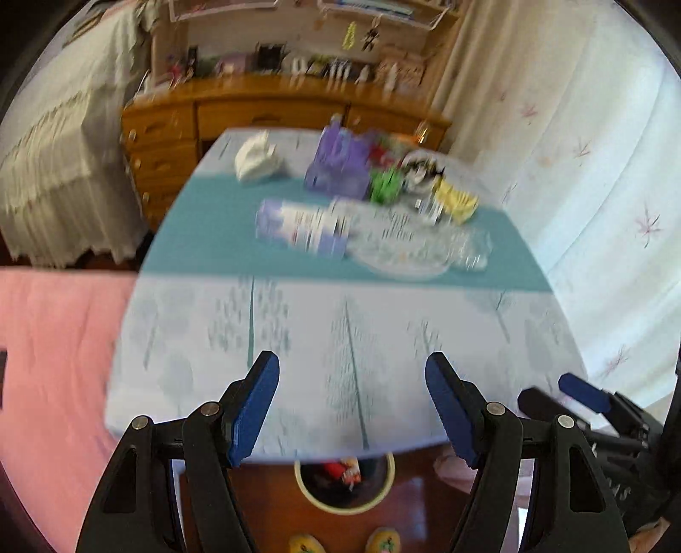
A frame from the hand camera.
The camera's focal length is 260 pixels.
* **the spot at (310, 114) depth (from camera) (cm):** 75.6
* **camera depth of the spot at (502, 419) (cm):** 6.3
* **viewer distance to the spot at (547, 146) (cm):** 39.7
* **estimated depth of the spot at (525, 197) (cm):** 50.0
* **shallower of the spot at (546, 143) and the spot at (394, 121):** spot at (546, 143)
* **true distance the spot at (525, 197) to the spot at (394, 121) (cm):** 54.8
